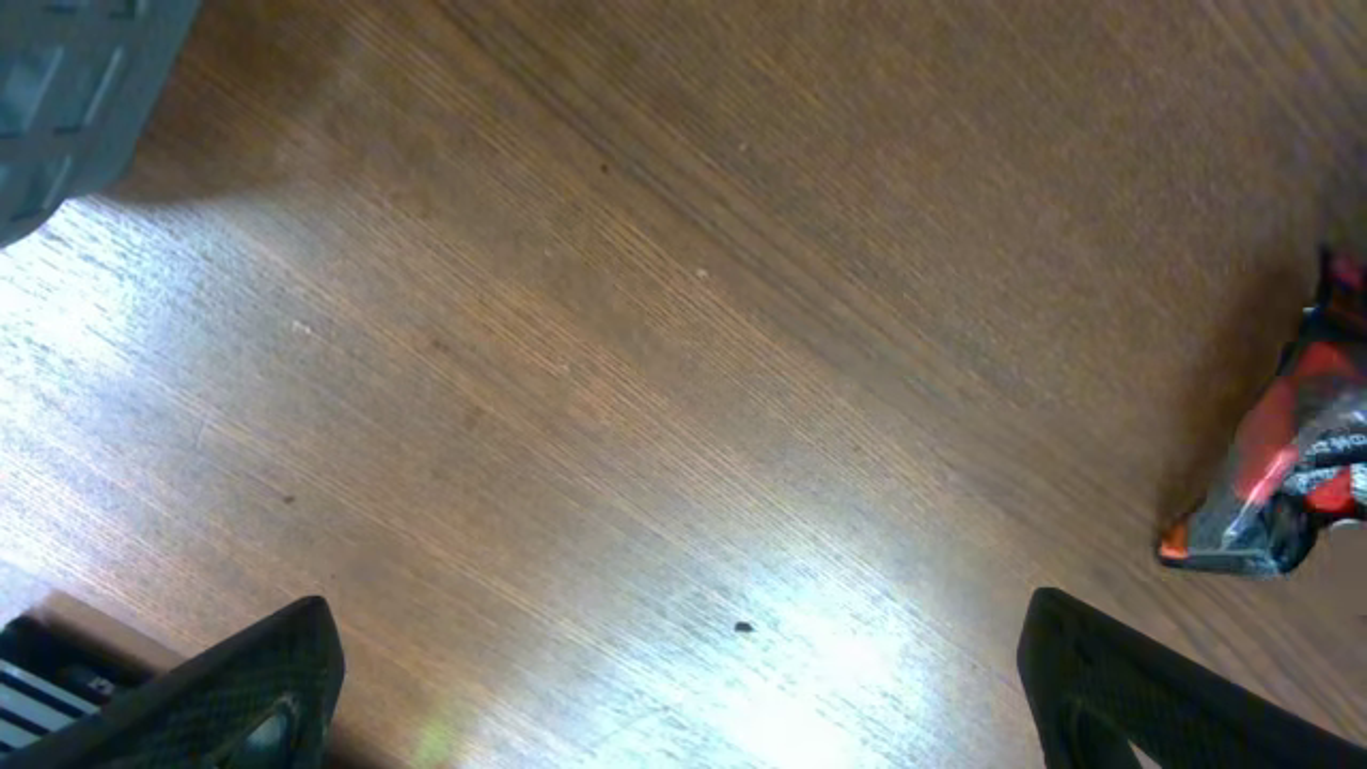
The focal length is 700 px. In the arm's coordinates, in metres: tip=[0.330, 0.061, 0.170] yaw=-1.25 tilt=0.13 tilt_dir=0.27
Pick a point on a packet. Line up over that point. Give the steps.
Packet: pixel (1280, 458)
Spot straight below the gripper: (682, 320)
Offset right in the image ≈ 0.228 m
Offset up in the image ≈ -0.047 m
Image right, in the arm's axes = (cos(yaw), sin(yaw)) = (cos(-1.25), sin(-1.25)) = (0.315, -0.949)
Image up, in the arm's axes = (-sin(yaw), cos(yaw)) = (0.949, 0.315)
Move = offset right × image right + offset up × image up = 0.228 × (0.315, -0.949) + (-0.047) × (0.949, 0.315) = (0.027, -0.231) m
Target = tip + move = (0.330, 0.061) + (0.027, -0.231) = (0.357, -0.170) m
Length of the move = √(0.027² + (-0.231)²) = 0.233 m
Lined up before the move (within 0.02 m)? 0.233 ≥ 0.02, so no
